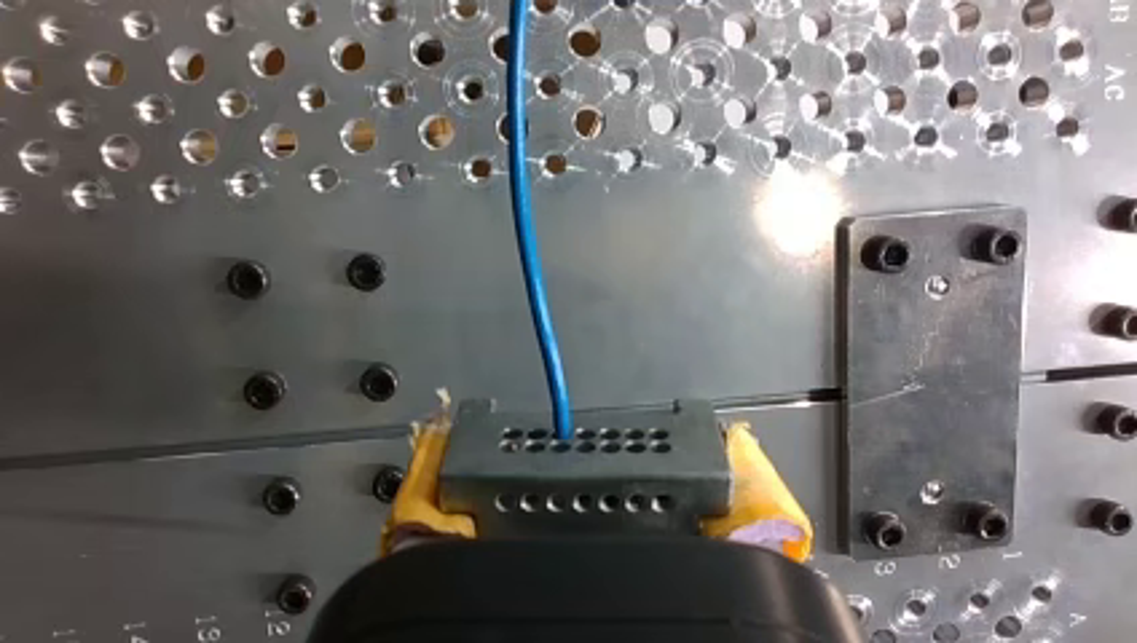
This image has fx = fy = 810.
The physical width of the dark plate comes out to 5.1 cm.
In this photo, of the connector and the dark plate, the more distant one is the dark plate.
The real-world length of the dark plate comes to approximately 10.0 cm.
